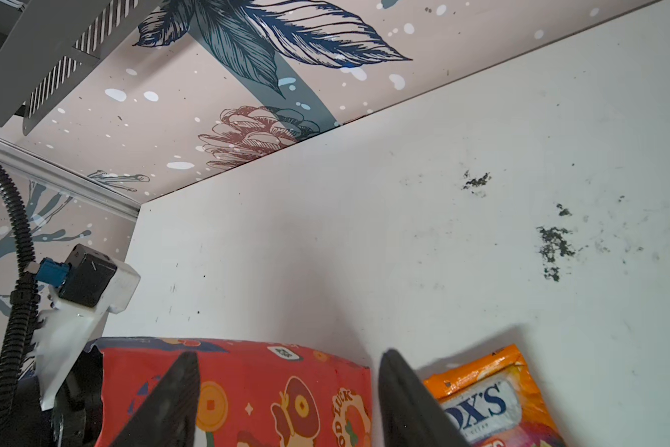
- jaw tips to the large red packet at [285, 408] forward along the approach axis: 94 mm.
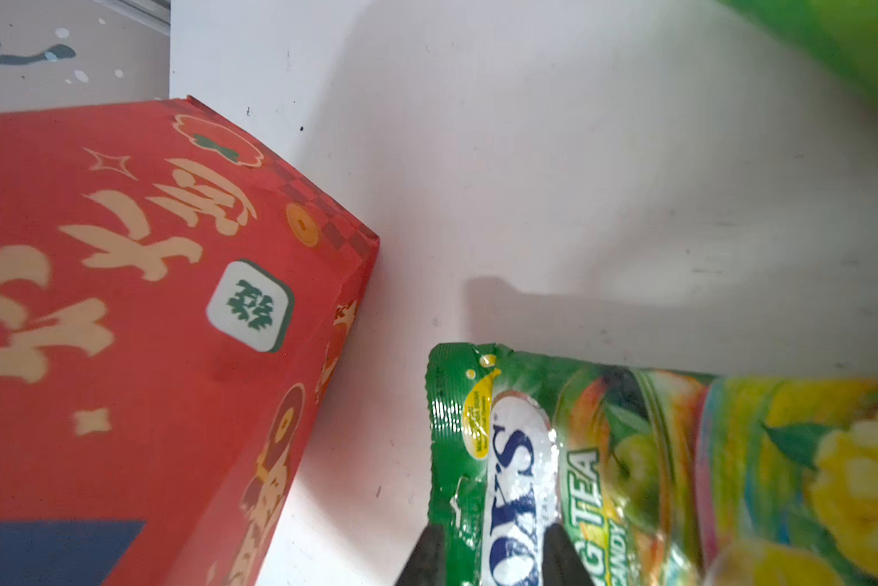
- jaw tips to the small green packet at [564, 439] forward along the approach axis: 32 mm.
